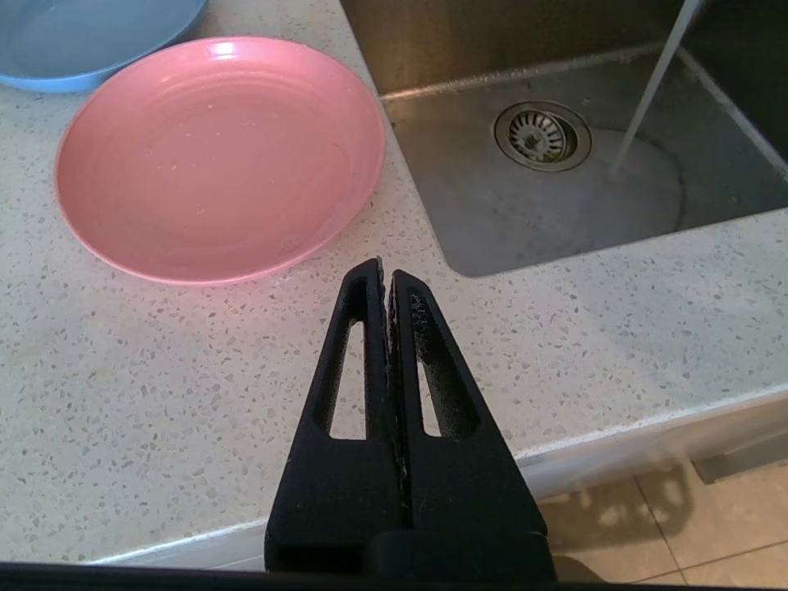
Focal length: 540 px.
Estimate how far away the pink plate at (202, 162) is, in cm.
33.8
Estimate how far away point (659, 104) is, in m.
0.653
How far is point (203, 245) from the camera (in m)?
0.328
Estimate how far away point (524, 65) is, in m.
0.688
